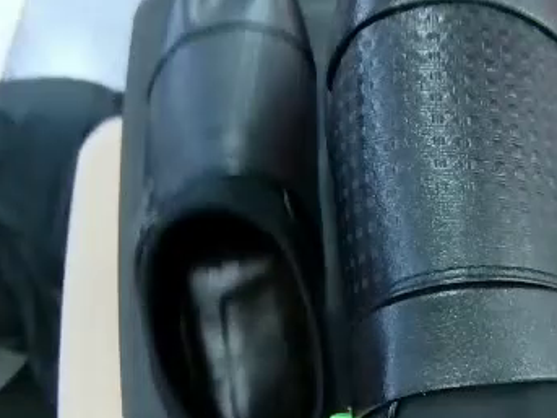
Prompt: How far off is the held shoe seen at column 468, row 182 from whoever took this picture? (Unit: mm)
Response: 124 mm from the camera.

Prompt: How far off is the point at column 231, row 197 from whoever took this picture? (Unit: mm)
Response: 205 mm from the camera.

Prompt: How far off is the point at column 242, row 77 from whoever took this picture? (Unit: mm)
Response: 246 mm from the camera.

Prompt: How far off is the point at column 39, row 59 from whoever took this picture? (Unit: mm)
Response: 1674 mm from the camera.

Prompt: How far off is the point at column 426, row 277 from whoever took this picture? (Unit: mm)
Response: 119 mm from the camera.

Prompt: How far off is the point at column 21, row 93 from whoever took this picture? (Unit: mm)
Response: 644 mm from the camera.

